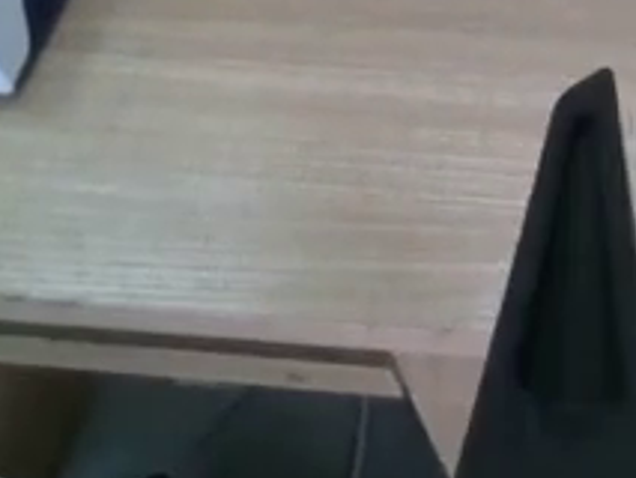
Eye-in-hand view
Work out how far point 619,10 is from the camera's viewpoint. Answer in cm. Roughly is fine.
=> 46 centimetres
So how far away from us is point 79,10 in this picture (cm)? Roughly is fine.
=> 53 centimetres
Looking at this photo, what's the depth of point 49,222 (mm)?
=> 468 millimetres
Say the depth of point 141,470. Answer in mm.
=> 1131 millimetres
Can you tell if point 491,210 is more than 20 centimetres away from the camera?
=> yes
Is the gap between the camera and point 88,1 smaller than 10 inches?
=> no
